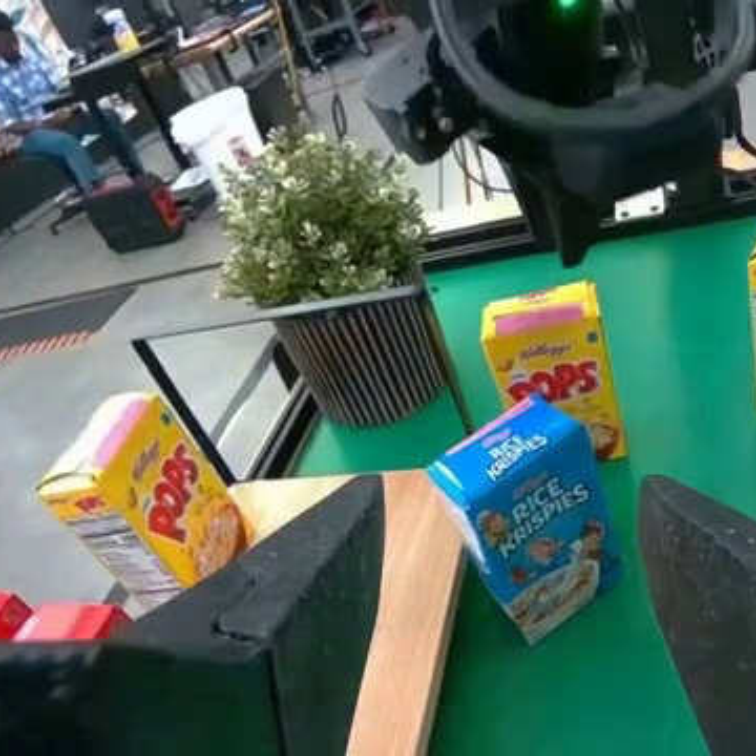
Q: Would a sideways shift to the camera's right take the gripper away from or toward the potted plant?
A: away from
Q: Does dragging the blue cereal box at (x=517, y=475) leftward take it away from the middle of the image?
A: no
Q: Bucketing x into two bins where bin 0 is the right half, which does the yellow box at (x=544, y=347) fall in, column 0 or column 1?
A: column 0
